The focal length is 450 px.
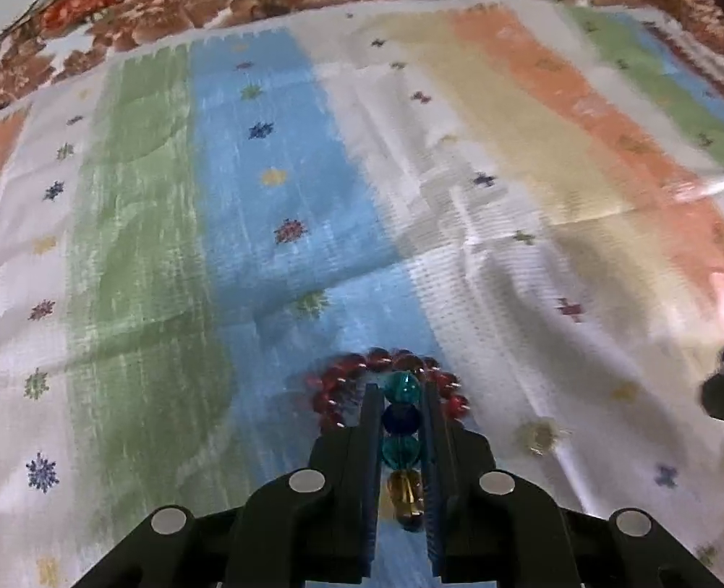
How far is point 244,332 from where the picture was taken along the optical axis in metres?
0.248

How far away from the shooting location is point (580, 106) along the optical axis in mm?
391

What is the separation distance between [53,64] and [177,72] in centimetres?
25.7

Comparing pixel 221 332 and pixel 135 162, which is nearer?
pixel 221 332

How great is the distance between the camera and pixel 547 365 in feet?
0.752

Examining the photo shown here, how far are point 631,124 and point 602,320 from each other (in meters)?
0.272

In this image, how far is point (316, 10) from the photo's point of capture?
49.9cm

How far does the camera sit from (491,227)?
283mm

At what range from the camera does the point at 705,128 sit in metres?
0.393

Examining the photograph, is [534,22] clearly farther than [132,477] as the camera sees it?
Yes

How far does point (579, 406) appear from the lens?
21.5cm

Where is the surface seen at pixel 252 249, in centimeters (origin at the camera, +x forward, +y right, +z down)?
(28.0, -7.1, -2.8)

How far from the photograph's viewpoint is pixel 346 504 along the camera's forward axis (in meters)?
0.070

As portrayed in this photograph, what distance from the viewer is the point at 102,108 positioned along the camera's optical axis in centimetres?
37.8

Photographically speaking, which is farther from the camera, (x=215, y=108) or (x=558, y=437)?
(x=215, y=108)

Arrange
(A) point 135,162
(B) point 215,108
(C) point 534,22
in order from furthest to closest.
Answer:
1. (C) point 534,22
2. (B) point 215,108
3. (A) point 135,162

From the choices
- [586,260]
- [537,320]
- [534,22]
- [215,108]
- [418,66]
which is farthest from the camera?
[534,22]

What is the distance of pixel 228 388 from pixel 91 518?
0.363ft

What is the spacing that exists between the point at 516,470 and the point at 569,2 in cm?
73.5

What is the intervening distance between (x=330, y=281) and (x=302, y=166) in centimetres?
10.8

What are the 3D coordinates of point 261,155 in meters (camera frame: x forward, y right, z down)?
(0.329, -0.080, -0.108)

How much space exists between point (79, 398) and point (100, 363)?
0.026 metres

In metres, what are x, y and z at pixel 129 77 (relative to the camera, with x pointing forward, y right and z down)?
(0.411, -0.268, -0.242)
